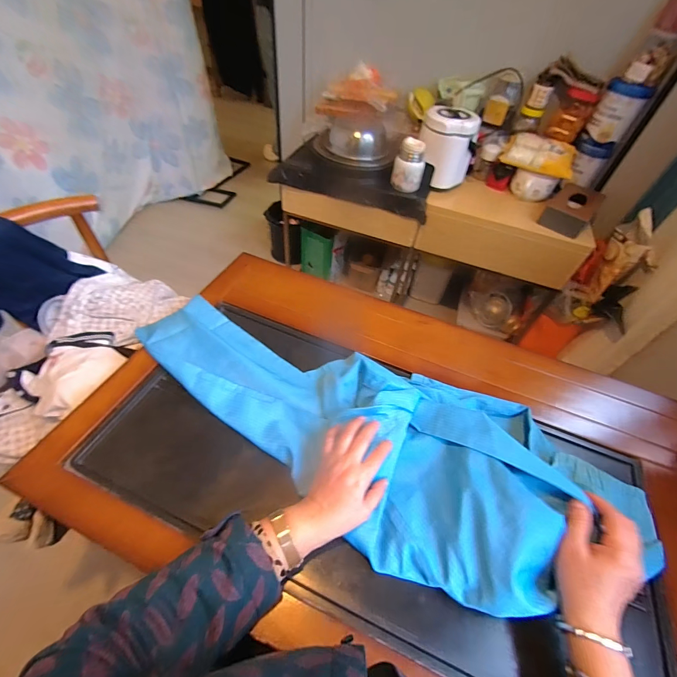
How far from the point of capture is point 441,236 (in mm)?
1032

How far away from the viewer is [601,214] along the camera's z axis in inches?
41.33

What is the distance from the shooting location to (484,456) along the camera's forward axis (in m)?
0.417

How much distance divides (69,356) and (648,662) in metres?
0.885

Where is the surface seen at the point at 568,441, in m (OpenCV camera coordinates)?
(0.365, 0.164, 0.522)

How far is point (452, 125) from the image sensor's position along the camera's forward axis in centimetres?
85.7

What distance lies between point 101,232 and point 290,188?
2.736 ft

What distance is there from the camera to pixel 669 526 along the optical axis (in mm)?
436

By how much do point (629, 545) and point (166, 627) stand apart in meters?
0.447

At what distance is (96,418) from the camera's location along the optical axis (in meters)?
0.454

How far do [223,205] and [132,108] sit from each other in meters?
0.472

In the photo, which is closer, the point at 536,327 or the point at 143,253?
the point at 536,327

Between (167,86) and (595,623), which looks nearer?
(595,623)

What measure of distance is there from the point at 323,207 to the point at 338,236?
0.172m

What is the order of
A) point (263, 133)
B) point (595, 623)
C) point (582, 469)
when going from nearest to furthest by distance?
1. point (595, 623)
2. point (582, 469)
3. point (263, 133)

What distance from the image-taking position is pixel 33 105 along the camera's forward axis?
98.2cm

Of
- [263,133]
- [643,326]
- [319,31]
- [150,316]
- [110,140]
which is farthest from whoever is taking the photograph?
[263,133]

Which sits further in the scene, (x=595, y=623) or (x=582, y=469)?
(x=582, y=469)

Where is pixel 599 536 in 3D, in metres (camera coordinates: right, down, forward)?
(0.281, 0.213, 0.354)

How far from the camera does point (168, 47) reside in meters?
1.227

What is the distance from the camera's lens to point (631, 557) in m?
0.327

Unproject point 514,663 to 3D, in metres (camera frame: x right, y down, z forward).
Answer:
(0.193, 0.356, 0.360)

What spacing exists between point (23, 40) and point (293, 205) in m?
0.847
